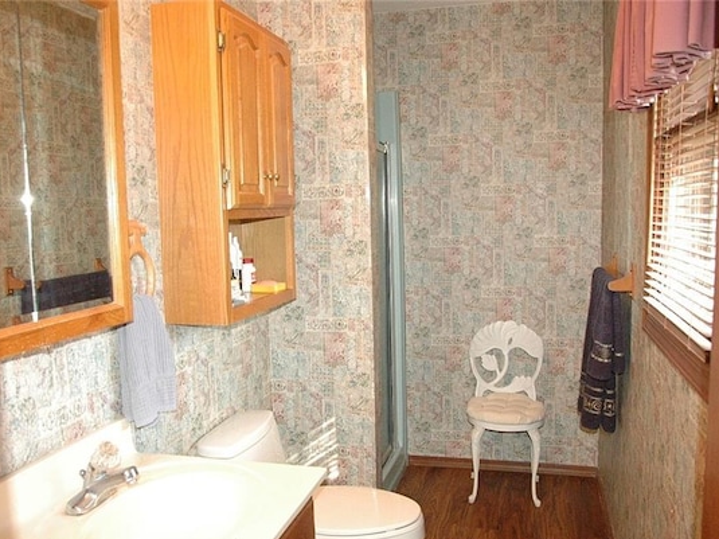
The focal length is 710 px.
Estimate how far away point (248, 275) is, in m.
2.448
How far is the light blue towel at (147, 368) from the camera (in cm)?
189.4
